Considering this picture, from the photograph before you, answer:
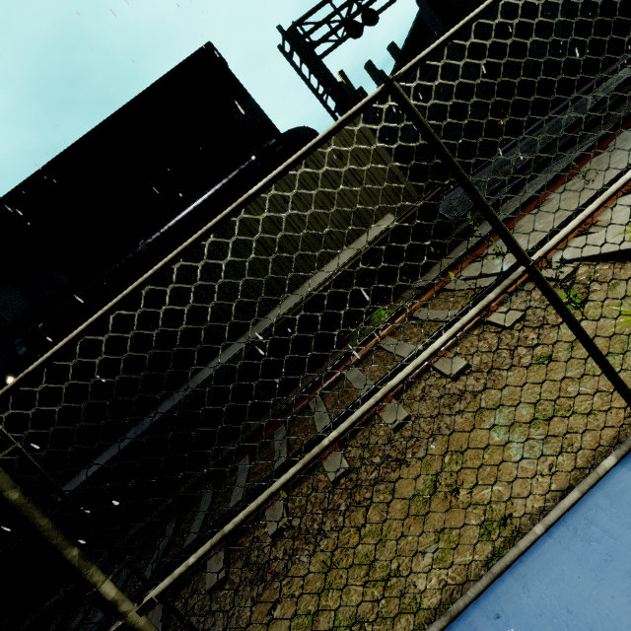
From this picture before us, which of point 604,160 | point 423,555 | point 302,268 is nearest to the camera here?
point 423,555

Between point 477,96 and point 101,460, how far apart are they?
39911 millimetres

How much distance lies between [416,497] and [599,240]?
3.17 metres

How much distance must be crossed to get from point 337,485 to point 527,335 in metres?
2.28

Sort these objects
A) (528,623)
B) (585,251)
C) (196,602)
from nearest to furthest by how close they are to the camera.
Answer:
(528,623) → (196,602) → (585,251)

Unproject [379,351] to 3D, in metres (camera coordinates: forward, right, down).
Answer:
(5.40, 1.09, 0.62)

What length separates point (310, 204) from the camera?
25.0ft

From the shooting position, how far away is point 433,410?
2.97 metres

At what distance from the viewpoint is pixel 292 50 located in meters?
10.9

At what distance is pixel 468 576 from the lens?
1634mm

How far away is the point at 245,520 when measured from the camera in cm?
135

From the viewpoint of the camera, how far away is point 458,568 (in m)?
1.70

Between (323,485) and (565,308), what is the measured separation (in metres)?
2.61

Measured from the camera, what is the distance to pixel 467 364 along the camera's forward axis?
3117 mm

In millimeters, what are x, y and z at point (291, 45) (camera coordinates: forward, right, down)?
(10664, -816, -9114)

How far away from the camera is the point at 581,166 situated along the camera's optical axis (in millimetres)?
5867

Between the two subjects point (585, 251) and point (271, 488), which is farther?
point (585, 251)

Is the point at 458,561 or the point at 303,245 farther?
the point at 303,245

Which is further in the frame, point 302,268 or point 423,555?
point 302,268

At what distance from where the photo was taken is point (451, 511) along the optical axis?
2020mm

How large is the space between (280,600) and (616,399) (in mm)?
2693

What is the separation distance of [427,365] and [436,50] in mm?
2842

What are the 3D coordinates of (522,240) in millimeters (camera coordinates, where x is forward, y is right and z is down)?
(4887, 3199, -1168)
